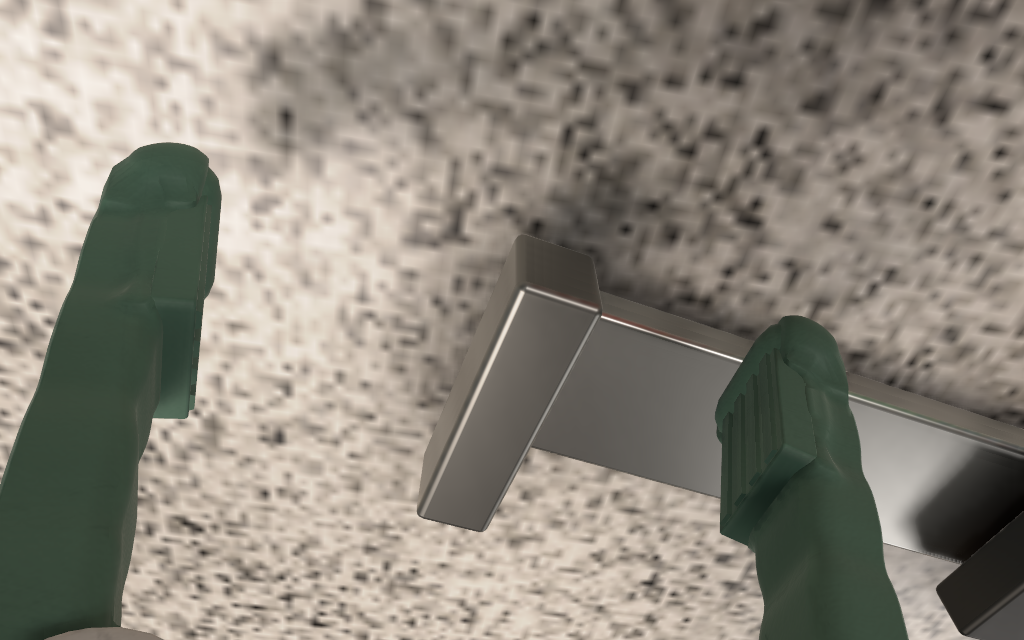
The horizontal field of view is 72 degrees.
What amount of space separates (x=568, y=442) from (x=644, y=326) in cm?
3.9

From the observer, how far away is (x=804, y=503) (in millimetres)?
102

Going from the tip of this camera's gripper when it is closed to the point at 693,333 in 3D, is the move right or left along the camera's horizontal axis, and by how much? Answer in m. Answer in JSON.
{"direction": "right", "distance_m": 0.046}

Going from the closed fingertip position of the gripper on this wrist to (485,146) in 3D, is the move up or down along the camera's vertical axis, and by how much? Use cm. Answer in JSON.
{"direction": "up", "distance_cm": 3.2}

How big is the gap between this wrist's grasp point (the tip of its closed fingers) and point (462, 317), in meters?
0.038

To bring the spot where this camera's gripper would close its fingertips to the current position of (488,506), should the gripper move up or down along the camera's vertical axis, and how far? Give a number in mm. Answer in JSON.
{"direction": "down", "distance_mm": 48}

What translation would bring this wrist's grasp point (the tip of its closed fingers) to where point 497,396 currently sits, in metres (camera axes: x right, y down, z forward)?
(0.000, 0.020, 0.010)

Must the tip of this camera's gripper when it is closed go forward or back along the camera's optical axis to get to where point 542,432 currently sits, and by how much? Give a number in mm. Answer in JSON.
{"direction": "forward", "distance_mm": 42}

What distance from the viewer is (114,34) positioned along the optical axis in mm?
136

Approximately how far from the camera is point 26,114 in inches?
5.69

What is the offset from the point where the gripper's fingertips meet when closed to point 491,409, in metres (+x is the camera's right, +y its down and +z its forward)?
(-0.001, 0.023, 0.012)

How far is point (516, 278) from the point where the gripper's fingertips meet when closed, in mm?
6

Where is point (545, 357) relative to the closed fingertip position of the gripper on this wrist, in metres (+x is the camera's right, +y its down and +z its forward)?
(0.010, 0.012, 0.004)

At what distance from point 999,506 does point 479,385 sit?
0.505ft

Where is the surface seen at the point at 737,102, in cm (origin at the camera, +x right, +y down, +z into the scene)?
(4.6, -4.4, 14.3)

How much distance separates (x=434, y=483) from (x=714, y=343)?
0.239 ft

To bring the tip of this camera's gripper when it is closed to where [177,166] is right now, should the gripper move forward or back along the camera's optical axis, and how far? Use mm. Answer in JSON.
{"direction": "back", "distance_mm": 26}

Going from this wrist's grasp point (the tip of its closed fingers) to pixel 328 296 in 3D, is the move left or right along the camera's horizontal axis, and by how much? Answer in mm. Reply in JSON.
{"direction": "left", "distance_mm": 41}

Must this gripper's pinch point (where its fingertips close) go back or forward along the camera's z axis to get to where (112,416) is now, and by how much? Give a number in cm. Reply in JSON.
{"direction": "back", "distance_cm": 6.1}

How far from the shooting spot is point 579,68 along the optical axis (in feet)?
0.458
